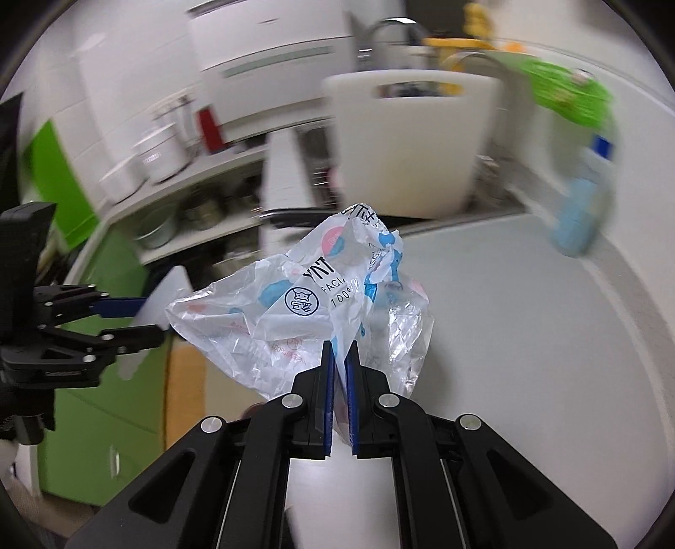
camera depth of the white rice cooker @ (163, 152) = 85.1 cm
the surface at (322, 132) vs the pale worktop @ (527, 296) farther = the surface at (322, 132)
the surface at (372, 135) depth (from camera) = 29.1 cm
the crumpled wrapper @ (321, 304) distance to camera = 12.5 cm
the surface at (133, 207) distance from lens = 91.5 cm
